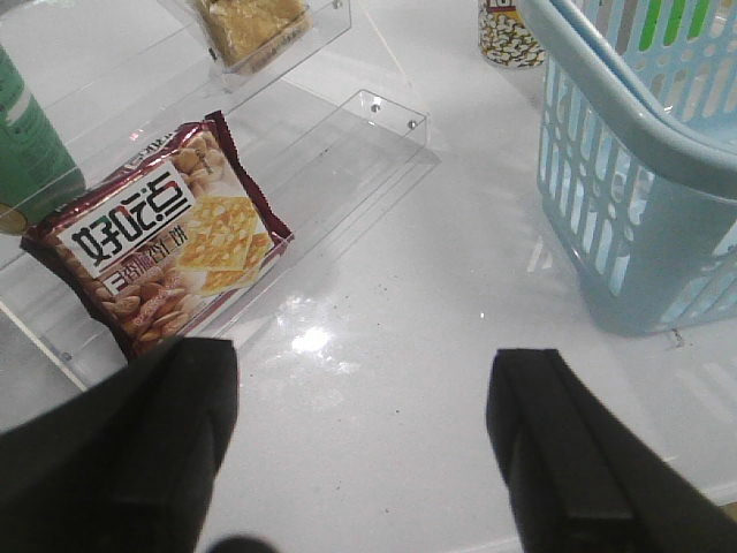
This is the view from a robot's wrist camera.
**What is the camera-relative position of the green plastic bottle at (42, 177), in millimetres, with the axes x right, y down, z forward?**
-197, -44, 343

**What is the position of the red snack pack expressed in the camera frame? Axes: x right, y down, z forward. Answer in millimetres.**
-126, -13, 372

